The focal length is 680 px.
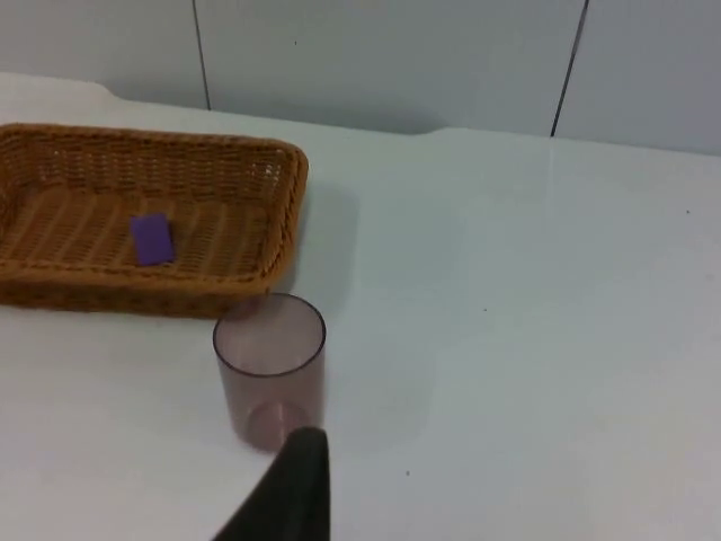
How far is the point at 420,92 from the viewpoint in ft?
2.521

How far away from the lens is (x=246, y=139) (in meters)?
0.636

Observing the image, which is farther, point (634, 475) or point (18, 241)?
point (18, 241)

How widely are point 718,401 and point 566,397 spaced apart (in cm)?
11.1

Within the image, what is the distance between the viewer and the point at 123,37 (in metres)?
0.787

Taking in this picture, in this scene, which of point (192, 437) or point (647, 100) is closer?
point (192, 437)

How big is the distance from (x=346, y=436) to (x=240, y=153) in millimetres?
296

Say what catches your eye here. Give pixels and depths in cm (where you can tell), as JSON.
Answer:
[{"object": "basket", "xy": [284, 192], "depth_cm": 59.9}, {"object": "block", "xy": [150, 239], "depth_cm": 58.0}, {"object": "cup", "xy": [272, 370]}]

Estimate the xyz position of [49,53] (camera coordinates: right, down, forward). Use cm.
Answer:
(-36.6, -28.0, 81.9)

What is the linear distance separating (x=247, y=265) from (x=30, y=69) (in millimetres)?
458

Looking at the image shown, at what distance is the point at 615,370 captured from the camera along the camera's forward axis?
52.6 centimetres

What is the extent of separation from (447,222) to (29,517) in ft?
1.388

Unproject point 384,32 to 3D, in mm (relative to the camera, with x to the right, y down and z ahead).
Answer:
(27, -271, 725)

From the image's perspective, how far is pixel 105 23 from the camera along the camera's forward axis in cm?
77.8

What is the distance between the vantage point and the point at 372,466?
1.500 ft

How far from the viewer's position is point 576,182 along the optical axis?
717mm

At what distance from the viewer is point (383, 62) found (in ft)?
2.464

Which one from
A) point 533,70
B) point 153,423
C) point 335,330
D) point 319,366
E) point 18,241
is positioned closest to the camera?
point 319,366
